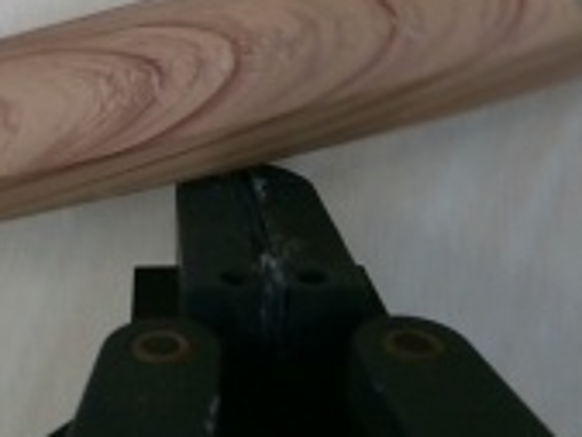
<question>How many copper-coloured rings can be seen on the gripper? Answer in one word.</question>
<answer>Two</answer>
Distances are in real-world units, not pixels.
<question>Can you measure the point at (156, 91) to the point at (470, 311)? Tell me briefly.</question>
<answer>roughly 2.4 inches</answer>
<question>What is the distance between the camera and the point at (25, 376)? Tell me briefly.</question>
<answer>Close to 4.5 inches.</answer>
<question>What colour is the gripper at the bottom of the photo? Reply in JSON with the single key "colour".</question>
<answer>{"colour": "black"}</answer>
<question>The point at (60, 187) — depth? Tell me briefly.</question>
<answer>Roughly 3.8 inches from the viewpoint.</answer>
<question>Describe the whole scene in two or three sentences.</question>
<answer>A dark gripper with its jaws together reaches up from the bottom of the view. Its tip is at the lower edge of a long brown piece with a wood-grain pattern, which slants across the top. The background is a plain, pale grey surface.</answer>
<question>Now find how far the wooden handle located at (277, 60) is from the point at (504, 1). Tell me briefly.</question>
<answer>1.2 inches or so.</answer>
